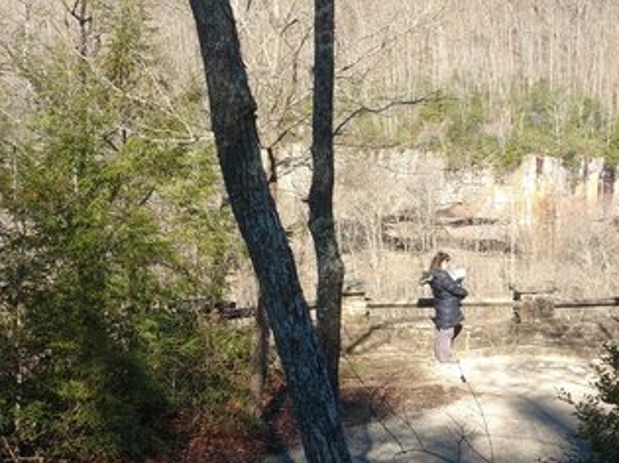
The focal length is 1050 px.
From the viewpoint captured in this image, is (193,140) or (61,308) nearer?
(61,308)

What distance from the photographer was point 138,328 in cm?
1207

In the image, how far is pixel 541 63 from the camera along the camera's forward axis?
5064 cm

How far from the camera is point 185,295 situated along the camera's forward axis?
1298 cm

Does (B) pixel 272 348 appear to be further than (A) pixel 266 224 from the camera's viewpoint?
Yes

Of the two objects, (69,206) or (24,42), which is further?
(24,42)

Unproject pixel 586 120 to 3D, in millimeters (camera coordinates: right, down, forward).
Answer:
(12239, -4939, 45527)

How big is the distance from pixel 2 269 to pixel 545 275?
81.1 ft

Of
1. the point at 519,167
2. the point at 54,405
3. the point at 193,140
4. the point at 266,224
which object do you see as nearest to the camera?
the point at 266,224

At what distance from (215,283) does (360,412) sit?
2482 millimetres

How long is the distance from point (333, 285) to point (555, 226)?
33401 millimetres

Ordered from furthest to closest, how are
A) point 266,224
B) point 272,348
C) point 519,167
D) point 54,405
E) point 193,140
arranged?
point 519,167
point 272,348
point 193,140
point 54,405
point 266,224

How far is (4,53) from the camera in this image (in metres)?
12.5

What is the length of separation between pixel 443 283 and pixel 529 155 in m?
29.4

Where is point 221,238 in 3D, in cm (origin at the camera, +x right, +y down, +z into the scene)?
(-105, 8, 1325)

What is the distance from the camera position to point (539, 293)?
1755cm

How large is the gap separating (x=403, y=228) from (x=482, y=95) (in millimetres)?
12439

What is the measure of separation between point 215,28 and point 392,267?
29250 millimetres

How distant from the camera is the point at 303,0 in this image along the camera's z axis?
1526 centimetres

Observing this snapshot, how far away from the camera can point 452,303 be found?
49.1 feet

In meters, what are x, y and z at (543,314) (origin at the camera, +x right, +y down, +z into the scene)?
(3.88, 1.39, 17.20)

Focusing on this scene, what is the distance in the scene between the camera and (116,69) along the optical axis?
14143 millimetres

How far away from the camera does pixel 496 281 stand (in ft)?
109
